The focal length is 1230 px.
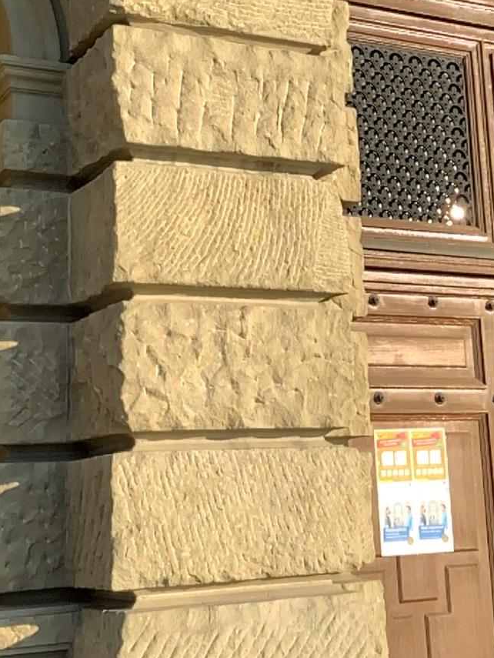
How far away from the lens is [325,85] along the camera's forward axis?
15.6ft

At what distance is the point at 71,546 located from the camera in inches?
181

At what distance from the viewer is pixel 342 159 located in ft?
15.5

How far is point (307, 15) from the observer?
4.77 m

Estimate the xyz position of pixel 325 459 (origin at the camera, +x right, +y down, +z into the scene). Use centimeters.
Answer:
(28, 47, 451)

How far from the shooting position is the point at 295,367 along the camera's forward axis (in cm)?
452

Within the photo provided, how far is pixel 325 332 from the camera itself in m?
4.57

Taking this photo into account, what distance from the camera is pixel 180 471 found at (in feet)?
14.0

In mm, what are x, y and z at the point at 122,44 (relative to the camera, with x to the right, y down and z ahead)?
(-457, -1040, 4449)

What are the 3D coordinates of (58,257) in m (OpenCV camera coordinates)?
(-0.71, -0.27, 4.67)

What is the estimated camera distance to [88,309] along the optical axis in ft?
15.1

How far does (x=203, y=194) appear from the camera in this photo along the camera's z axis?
447 centimetres
